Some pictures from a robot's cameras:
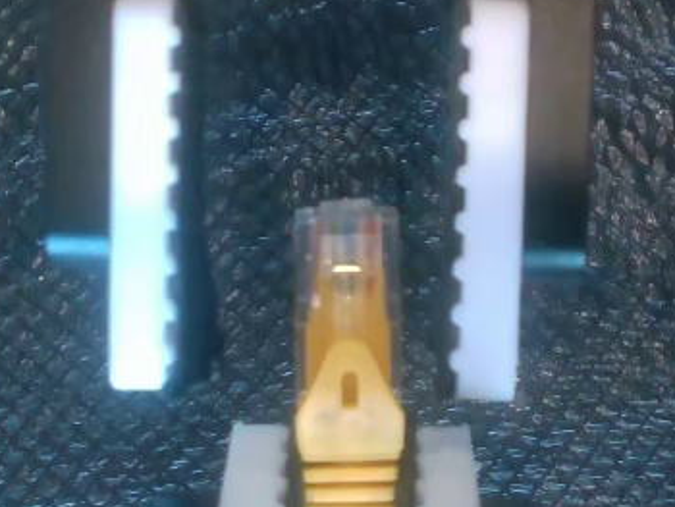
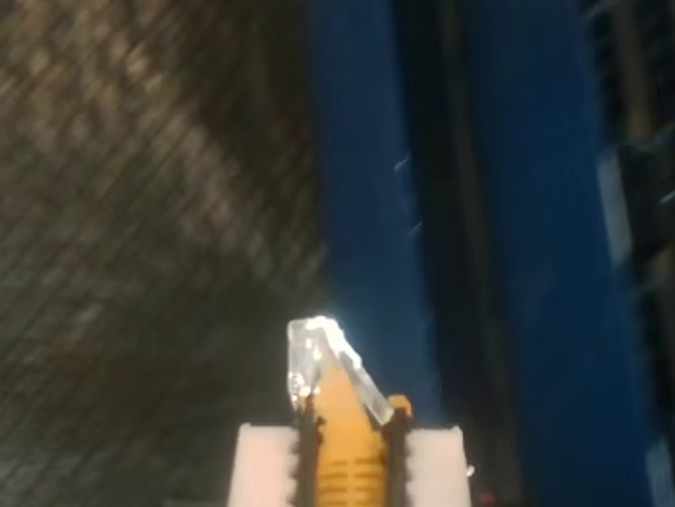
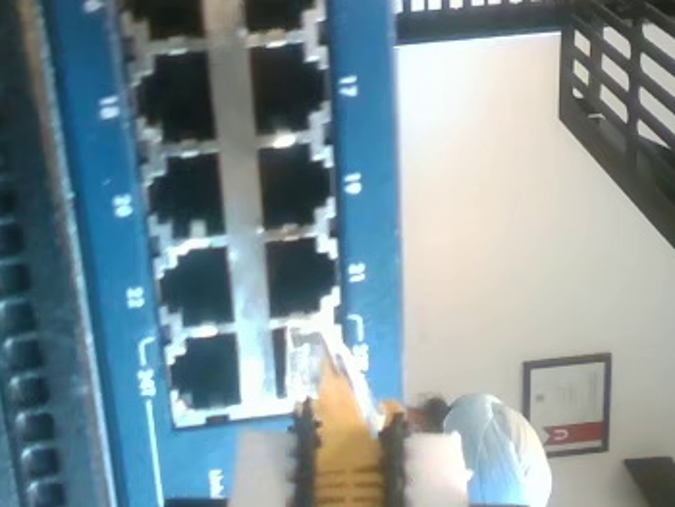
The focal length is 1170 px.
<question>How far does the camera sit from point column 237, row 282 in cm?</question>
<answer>16.7</answer>
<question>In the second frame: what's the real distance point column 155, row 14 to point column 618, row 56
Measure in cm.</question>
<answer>18.1</answer>
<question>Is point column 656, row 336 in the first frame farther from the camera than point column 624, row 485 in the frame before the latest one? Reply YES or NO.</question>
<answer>NO</answer>
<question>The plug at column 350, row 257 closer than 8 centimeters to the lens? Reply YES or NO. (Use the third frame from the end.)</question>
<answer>NO</answer>
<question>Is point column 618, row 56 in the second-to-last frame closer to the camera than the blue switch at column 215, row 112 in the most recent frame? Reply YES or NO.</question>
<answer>NO</answer>
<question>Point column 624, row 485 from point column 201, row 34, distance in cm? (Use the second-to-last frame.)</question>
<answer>31.7</answer>
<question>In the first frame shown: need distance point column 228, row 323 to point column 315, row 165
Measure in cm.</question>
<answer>7.2</answer>
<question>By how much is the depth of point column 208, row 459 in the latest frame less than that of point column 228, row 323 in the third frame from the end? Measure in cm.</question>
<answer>28.6</answer>
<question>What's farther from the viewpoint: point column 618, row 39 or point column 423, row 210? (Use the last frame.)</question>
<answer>point column 423, row 210</answer>
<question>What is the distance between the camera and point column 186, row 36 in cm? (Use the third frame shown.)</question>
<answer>15.0</answer>
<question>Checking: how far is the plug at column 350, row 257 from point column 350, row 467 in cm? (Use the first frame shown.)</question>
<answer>2.2</answer>
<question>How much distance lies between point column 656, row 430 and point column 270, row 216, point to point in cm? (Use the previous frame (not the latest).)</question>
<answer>17.2</answer>
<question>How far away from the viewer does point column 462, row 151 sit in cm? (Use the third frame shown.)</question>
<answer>296.3</answer>
